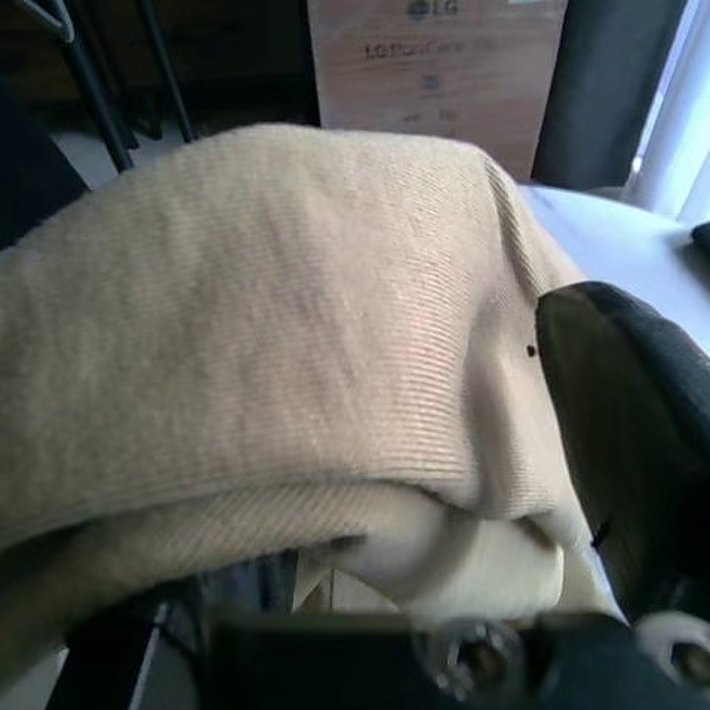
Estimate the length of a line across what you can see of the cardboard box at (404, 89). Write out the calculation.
Physical size ≈ 35.8 cm
Endpoints: (317, 89), (547, 89)
Apparent size = 547 − 317 = 230 px
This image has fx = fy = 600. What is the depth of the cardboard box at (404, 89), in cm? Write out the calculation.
Distance from the camera = focal length × physical size / apparent size = 600 × 35.8 / 230 = 93.4 cm
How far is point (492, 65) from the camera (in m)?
0.903
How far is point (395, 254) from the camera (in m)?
0.073
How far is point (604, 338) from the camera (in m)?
0.077
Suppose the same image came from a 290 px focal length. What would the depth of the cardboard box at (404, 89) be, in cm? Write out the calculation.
Distance from the camera = focal length × physical size / apparent size = 290 × 35.8 / 230 = 45.1 cm
